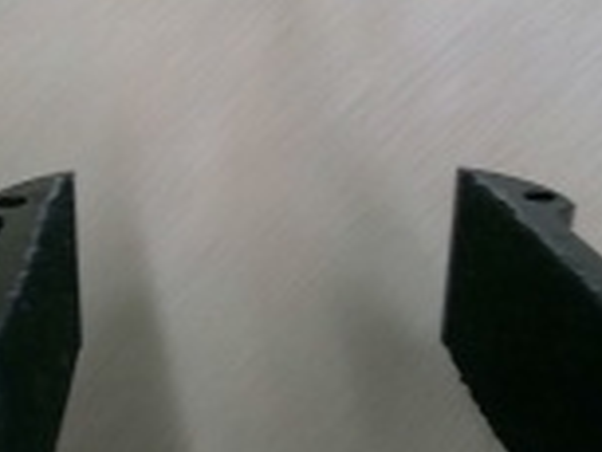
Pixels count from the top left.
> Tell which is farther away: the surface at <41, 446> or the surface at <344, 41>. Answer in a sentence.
The surface at <344, 41> is more distant.
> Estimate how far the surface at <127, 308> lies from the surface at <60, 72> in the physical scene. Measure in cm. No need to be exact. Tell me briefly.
Close to 5 centimeters.
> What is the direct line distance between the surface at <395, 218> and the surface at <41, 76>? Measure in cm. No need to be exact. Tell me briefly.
About 7 centimeters, straight-line.
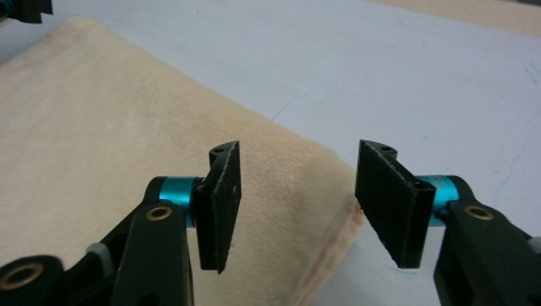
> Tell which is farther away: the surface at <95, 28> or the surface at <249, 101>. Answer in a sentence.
The surface at <95, 28> is more distant.
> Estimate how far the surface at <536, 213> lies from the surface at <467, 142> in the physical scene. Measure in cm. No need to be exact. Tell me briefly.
Close to 5 centimeters.
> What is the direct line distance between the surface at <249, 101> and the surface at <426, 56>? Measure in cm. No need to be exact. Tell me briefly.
About 14 centimeters, straight-line.
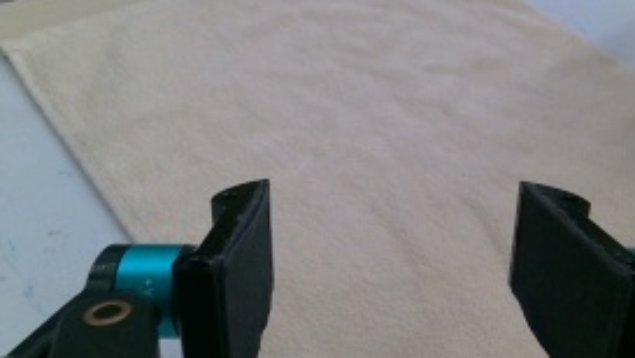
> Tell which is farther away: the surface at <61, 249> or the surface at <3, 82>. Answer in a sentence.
The surface at <3, 82> is more distant.
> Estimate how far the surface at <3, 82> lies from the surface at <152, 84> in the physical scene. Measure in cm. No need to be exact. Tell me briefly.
Close to 8 centimeters.
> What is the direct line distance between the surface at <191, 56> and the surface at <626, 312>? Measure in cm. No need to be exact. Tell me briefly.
About 29 centimeters, straight-line.
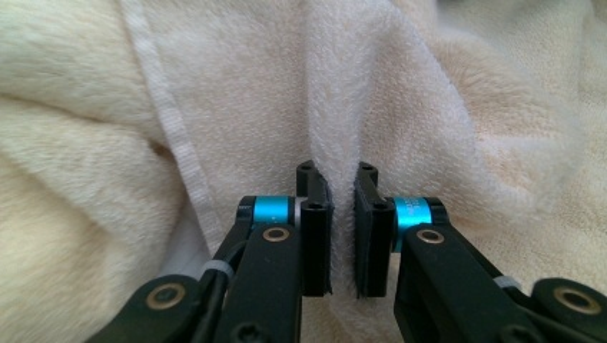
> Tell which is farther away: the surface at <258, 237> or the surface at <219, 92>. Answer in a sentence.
The surface at <219, 92> is more distant.
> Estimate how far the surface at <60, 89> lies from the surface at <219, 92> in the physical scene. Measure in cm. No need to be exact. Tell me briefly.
Close to 5 centimeters.
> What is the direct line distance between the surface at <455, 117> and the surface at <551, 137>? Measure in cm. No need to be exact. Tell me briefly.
About 5 centimeters, straight-line.
